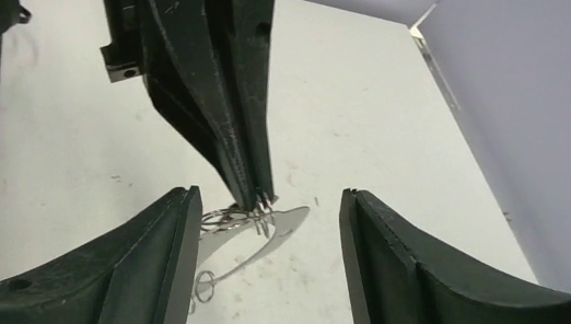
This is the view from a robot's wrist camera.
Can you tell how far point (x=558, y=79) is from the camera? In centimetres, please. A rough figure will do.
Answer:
73
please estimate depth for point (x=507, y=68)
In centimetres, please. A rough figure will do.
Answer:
81
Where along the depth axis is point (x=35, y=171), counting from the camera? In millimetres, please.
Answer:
437
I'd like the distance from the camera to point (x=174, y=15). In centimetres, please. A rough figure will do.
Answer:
17
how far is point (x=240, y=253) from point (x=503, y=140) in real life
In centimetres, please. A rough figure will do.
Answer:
54
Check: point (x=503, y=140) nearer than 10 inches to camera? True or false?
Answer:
false
